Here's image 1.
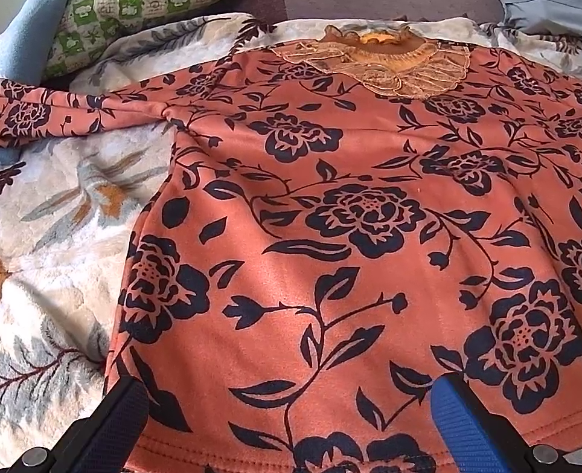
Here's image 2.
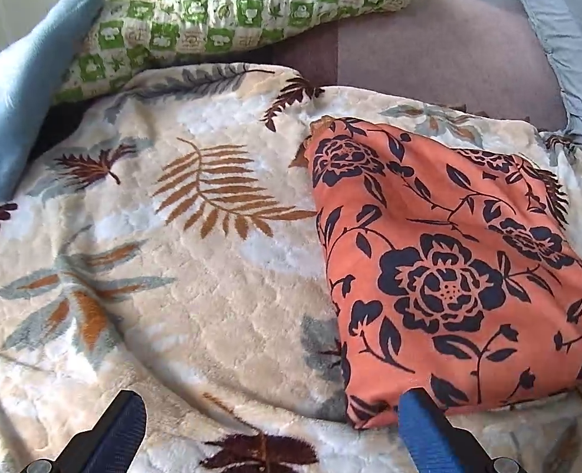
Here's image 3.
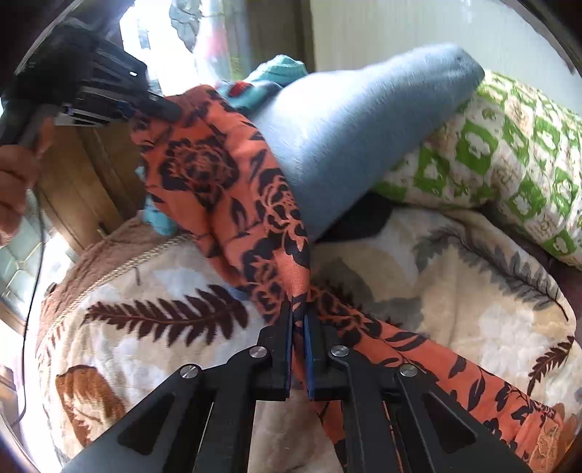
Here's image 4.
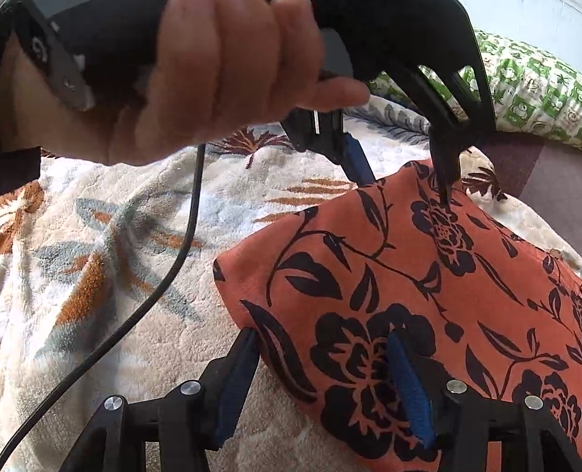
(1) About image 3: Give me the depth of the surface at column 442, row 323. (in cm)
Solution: Estimated at 15.4 centimetres.
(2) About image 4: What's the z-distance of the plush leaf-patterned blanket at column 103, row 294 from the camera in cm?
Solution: I'd estimate 13.3 centimetres.
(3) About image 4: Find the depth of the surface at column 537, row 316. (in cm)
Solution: Depth: 13.3 centimetres.
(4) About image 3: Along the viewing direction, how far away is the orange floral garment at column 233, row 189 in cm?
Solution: Approximately 15.2 centimetres.
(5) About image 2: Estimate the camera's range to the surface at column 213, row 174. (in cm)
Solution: It's 42.6 centimetres away.
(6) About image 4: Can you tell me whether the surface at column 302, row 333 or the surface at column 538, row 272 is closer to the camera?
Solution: The closer one is the surface at column 302, row 333.
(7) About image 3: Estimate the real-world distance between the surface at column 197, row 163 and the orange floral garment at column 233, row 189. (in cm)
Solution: Just about 3.6 centimetres.
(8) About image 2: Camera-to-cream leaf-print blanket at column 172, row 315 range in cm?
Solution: Around 28.8 centimetres.
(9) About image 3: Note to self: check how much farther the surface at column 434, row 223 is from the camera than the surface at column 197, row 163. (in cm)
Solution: 5.8 centimetres behind.
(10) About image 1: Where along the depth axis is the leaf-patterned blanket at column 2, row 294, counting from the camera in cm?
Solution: It's roughly 27.8 centimetres from the lens.
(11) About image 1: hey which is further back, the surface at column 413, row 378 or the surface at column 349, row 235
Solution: It's the surface at column 349, row 235.
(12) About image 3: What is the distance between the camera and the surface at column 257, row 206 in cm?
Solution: Roughly 13.9 centimetres from the viewpoint.
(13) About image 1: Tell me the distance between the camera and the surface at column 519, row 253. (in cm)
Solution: I'd estimate 23.7 centimetres.
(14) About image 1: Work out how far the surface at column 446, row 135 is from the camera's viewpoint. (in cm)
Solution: It's about 38.2 centimetres away.
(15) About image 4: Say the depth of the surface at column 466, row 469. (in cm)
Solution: That's 3.6 centimetres.
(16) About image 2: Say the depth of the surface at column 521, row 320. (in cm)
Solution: The depth is 21.1 centimetres.
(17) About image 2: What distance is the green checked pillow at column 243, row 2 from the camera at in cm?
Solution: 48.6 centimetres, roughly.
